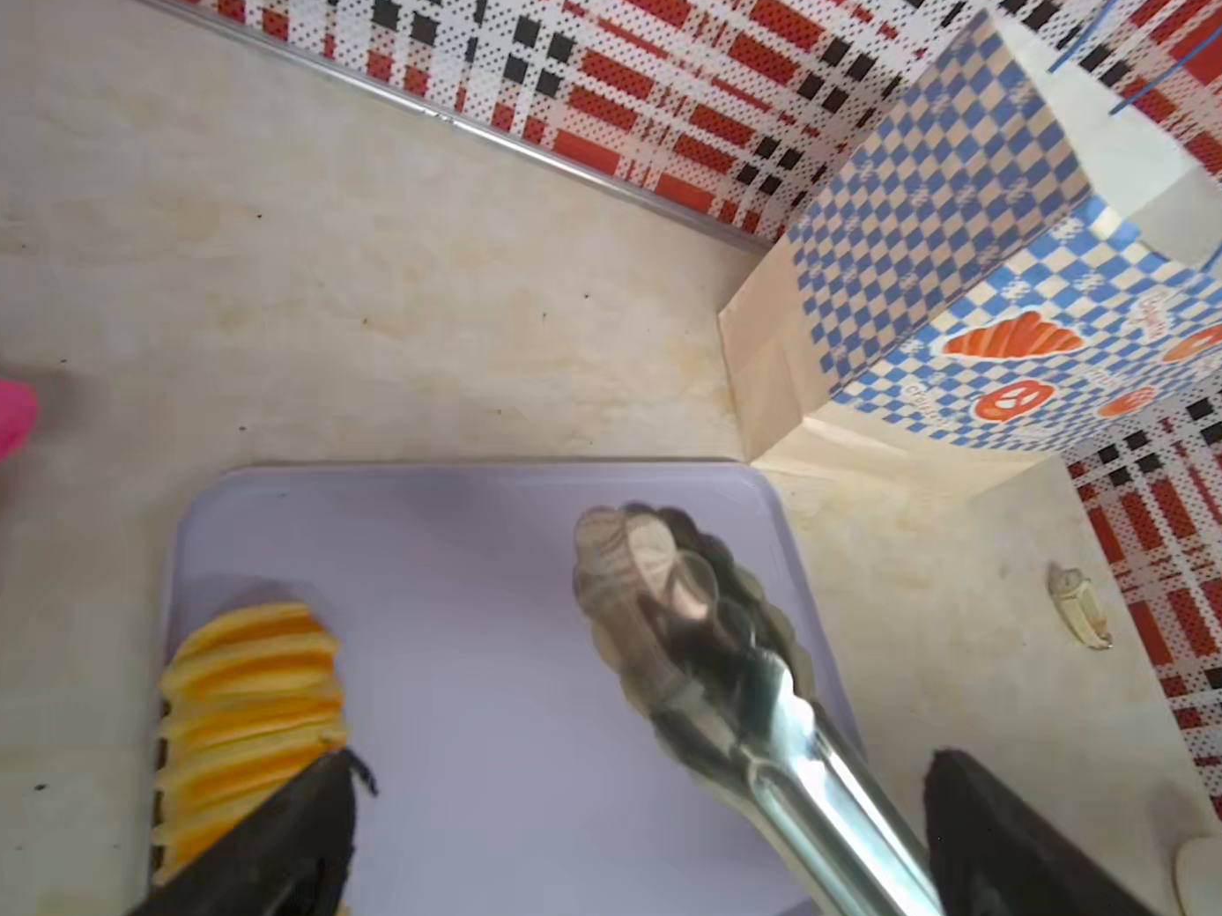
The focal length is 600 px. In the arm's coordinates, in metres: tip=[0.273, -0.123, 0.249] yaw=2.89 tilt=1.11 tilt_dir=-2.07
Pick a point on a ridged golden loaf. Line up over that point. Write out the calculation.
Ridged golden loaf: pixel (250, 713)
Going straight down, the gripper lands at: (404, 850)
Gap right in the image ≈ -0.073 m
Gap up in the image ≈ 0.042 m
Image right, in the arm's axes = (cos(yaw), sin(yaw)) = (cos(2.89), sin(2.89)) = (-0.969, 0.249)
Image up, in the arm's axes = (-sin(yaw), cos(yaw)) = (-0.249, -0.969)
Move = gap right × image right + gap up × image up = -0.073 × (-0.969, 0.249) + 0.042 × (-0.249, -0.969) = (0.060, -0.059) m
Target = tip + move = (0.273, -0.123) + (0.060, -0.059) = (0.333, -0.182) m
Distance to move = √(0.060² + (-0.059)²) = 0.084 m
Lined up before moving (within 0.02 m)? 0.084 ≥ 0.02, so no
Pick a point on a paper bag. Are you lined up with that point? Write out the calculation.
Paper bag: pixel (973, 229)
Going straight down, the gripper lands at: (404, 850)
Gap right in the image ≈ 0.218 m
Gap up in the image ≈ 0.270 m
Image right, in the arm's axes = (cos(yaw), sin(yaw)) = (cos(2.89), sin(2.89)) = (-0.969, 0.249)
Image up, in the arm's axes = (-sin(yaw), cos(yaw)) = (-0.249, -0.969)
Move = gap right × image right + gap up × image up = 0.218 × (-0.969, 0.249) + 0.270 × (-0.249, -0.969) = (-0.278, -0.207) m
Target = tip + move = (0.273, -0.123) + (-0.278, -0.207) = (-0.005, -0.330) m
Distance to move = √((-0.278)² + (-0.207)²) = 0.347 m
Lined up (within 0.02 m)? 0.347 ≥ 0.02, so no
